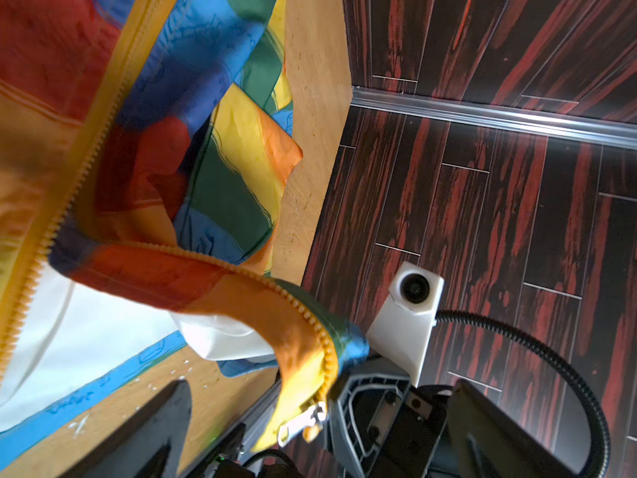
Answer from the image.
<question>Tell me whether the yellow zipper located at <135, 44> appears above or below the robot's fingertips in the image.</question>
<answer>above</answer>
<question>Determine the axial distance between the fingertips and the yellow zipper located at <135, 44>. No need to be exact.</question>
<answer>5 in</answer>
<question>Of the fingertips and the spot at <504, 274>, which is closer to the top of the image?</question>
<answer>the spot at <504, 274></answer>
